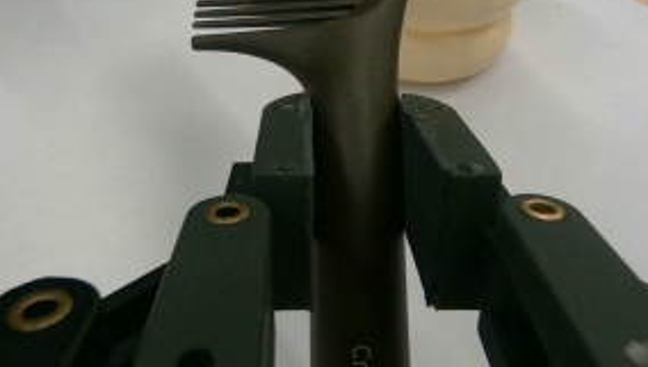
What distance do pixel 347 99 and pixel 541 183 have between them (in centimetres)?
16.7

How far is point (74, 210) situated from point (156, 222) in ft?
0.118

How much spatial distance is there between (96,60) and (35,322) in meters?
0.245

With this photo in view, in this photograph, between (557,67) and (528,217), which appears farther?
(557,67)

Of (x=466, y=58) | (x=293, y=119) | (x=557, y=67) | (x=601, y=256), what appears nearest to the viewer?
(x=601, y=256)

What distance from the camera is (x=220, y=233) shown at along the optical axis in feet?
0.225

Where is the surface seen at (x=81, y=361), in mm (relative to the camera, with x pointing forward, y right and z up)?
(56, -27, -20)

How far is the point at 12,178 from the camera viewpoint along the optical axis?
0.708ft

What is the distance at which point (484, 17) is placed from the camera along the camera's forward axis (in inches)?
9.12

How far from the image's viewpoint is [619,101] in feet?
0.870

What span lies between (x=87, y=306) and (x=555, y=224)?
6.2 cm

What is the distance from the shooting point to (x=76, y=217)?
20.5cm

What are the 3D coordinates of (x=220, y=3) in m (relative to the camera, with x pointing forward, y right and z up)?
(0.095, -0.020, 0.035)

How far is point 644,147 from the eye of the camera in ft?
0.802

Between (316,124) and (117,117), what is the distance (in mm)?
181

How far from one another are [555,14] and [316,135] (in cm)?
28.9

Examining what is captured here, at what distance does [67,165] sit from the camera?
0.728 feet

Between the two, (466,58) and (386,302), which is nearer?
(386,302)

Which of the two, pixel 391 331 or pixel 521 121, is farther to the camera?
pixel 521 121

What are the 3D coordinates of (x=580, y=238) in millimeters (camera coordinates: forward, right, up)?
(67, 34, -7)

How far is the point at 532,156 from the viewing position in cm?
23.8

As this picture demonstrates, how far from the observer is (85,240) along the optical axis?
0.652ft

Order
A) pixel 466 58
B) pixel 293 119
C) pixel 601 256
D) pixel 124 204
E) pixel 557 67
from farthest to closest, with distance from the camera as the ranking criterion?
pixel 557 67
pixel 466 58
pixel 124 204
pixel 293 119
pixel 601 256
